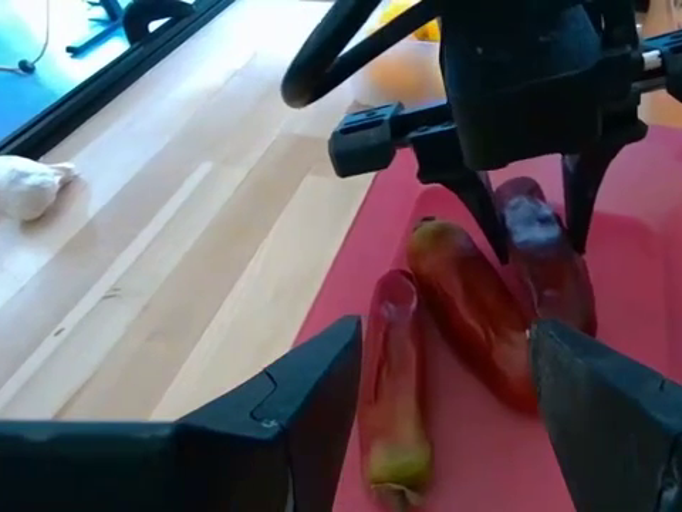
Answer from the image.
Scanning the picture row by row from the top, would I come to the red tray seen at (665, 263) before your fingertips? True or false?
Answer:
True.
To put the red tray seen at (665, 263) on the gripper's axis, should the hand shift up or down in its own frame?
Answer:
Down.
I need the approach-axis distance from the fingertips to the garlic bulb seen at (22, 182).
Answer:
229 mm.
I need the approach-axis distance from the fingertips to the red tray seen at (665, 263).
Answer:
180 mm.
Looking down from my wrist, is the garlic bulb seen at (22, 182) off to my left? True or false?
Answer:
True.
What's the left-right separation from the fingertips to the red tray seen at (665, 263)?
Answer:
164 mm to the right.
